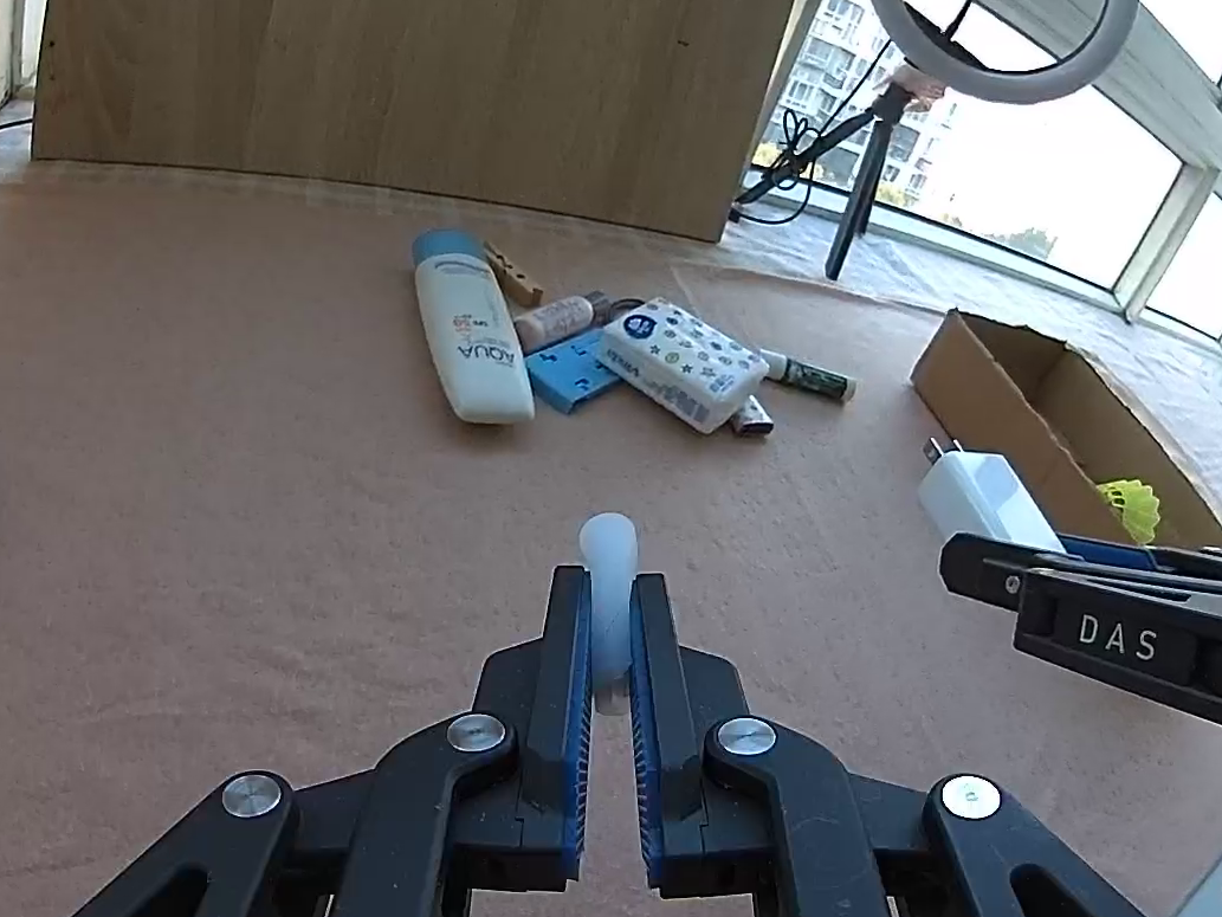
Figure out the length of the white patterned tissue pack. Use cm. Just the number.

7.6

What's the camera's distance to the bottle at (x=463, y=309)? Use cm. Just the number.

34.5

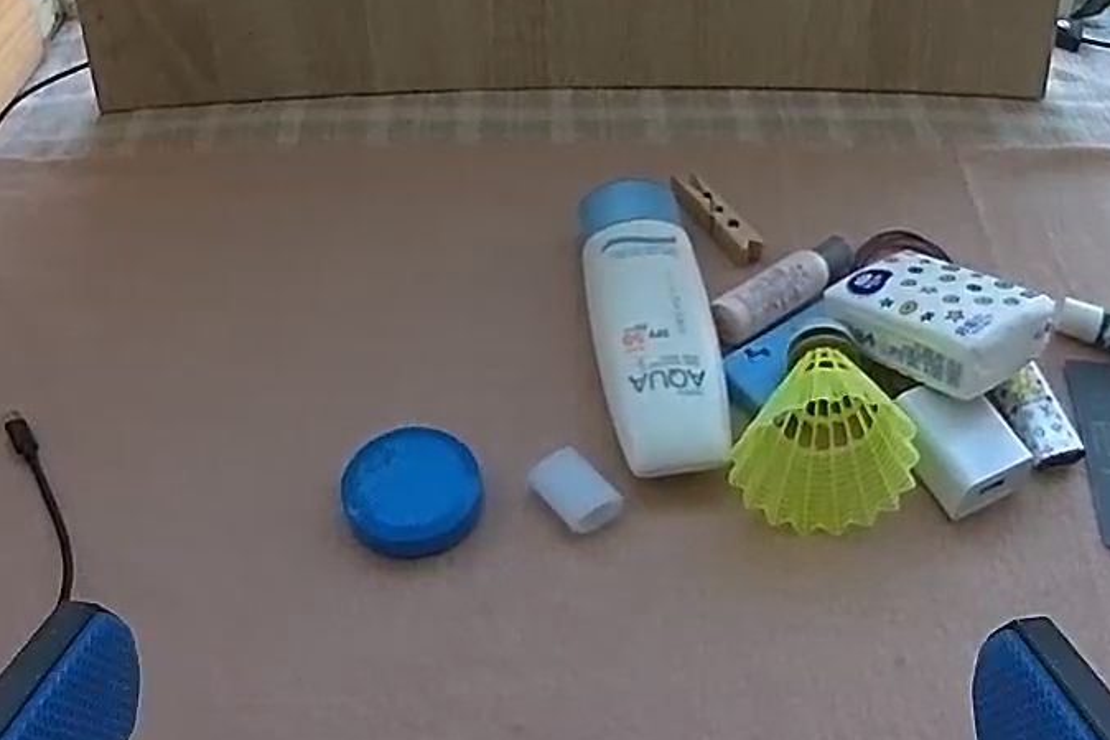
What's the camera's distance to the blue disc? Use cm. Just the number.

34.5

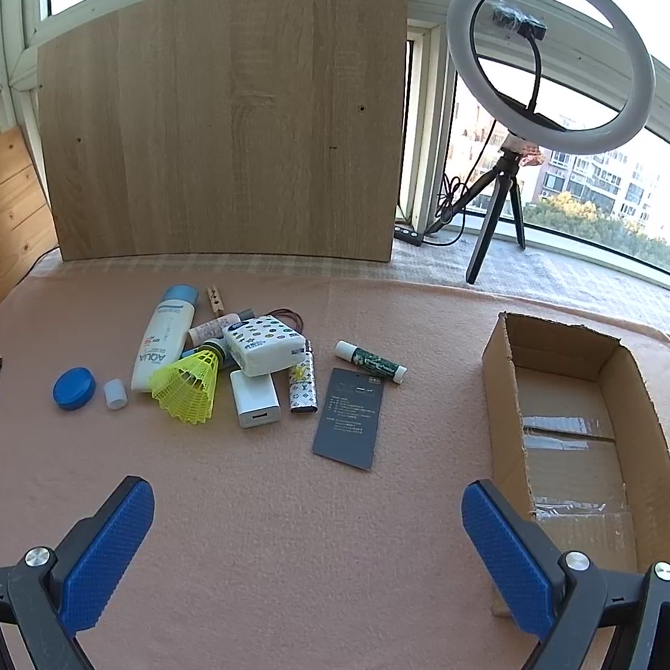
What's the camera's distance to the blue round lid at (x=73, y=389)? Use cm. Just the number.

31.6

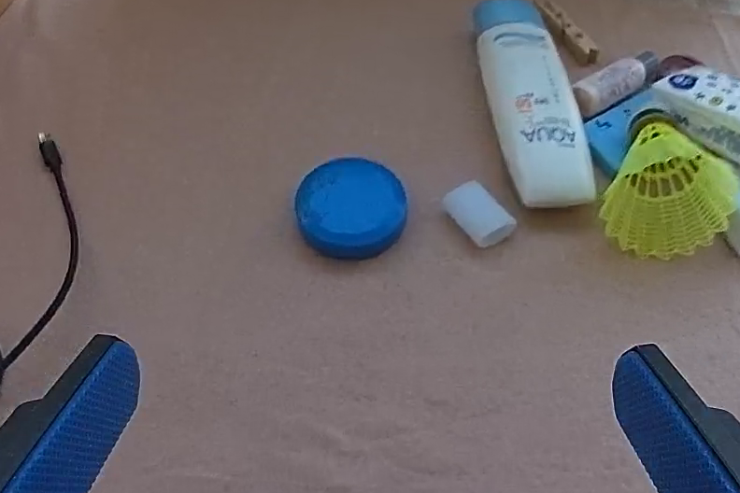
What's the camera's distance to the white bottle at (x=537, y=119)? Use cm. Just the number.

26.7

